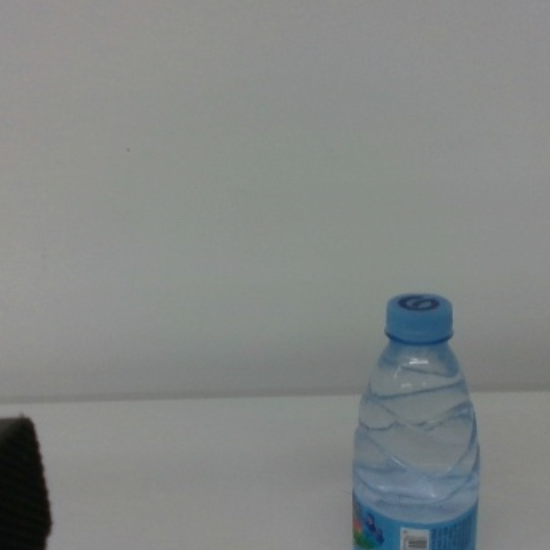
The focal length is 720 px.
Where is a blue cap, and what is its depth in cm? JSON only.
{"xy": [420, 313], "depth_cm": 32.2}
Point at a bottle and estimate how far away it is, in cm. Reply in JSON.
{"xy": [416, 434], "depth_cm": 33.3}
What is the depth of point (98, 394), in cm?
67.0
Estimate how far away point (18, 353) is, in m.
0.657
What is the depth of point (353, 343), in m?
0.653
